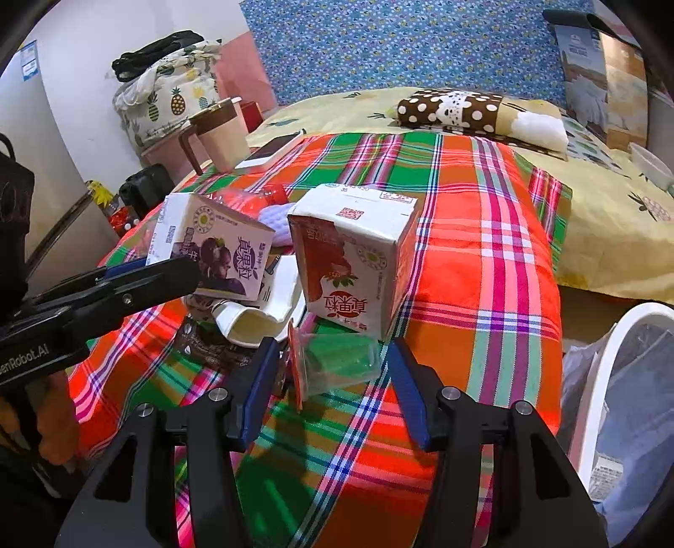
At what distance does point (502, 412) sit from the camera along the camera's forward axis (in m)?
0.065

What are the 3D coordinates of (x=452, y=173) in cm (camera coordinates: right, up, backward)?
(12.9, 11.1, -23.4)

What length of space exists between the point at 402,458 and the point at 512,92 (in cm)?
146.2

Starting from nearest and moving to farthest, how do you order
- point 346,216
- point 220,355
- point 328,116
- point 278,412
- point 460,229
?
1. point 346,216
2. point 278,412
3. point 220,355
4. point 460,229
5. point 328,116

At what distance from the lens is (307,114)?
3.184 feet

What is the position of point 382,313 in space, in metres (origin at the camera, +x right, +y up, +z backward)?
(0.026, -0.016, -0.124)

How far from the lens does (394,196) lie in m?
0.109

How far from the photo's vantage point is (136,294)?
0.087 metres

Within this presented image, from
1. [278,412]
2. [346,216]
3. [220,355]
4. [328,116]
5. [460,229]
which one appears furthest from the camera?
[328,116]

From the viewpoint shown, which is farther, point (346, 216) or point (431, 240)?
point (431, 240)

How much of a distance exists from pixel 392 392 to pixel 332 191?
0.338 ft

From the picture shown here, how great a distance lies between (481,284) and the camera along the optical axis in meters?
0.146

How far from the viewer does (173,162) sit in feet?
3.240

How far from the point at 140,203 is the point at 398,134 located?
115.5cm

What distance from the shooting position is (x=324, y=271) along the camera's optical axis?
0.126m

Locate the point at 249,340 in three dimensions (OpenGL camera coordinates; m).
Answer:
(-0.045, -0.034, -0.139)

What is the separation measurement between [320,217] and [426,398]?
7.8 centimetres

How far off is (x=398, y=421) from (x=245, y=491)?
0.089m

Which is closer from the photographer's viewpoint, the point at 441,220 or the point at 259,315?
the point at 259,315

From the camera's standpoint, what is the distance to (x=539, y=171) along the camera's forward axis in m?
0.306

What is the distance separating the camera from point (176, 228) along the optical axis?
11.0 cm

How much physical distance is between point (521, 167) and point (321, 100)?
44.84 inches

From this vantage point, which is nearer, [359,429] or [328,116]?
[359,429]
